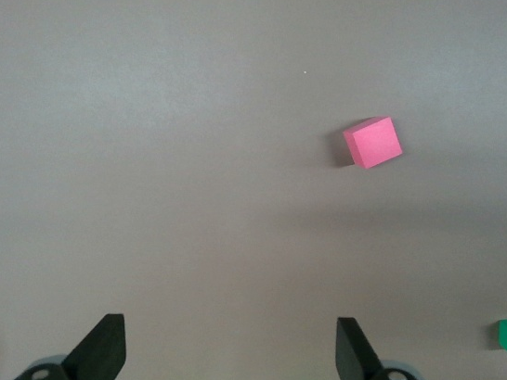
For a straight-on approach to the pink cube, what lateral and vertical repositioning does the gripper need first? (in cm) Right 18.8 cm, then up 11.7 cm.
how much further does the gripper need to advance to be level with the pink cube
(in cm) 38.1 cm.
